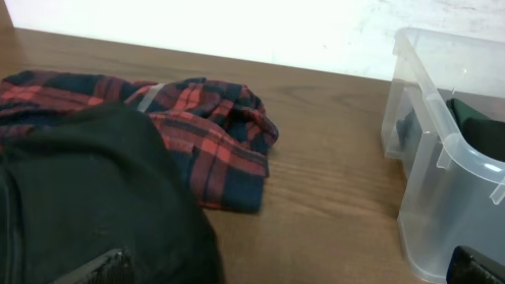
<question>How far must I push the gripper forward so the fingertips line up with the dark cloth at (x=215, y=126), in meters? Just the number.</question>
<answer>0.219</answer>
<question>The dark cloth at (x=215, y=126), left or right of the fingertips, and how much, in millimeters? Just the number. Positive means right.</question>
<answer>-65</answer>
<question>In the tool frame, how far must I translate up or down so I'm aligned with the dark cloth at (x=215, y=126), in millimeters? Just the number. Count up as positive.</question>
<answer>-47</answer>
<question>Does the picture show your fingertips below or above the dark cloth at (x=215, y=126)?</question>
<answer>below</answer>
